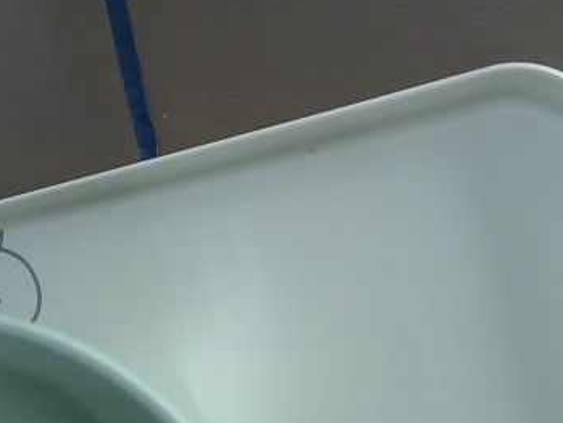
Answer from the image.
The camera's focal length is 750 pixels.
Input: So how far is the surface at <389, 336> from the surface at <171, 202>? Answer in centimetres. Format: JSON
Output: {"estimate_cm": 10.9}
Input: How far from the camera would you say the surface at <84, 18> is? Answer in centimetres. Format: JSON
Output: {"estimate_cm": 33.8}
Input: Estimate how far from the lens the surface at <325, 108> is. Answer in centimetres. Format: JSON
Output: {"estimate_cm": 30.8}
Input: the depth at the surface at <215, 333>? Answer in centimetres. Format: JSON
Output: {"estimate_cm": 31.9}
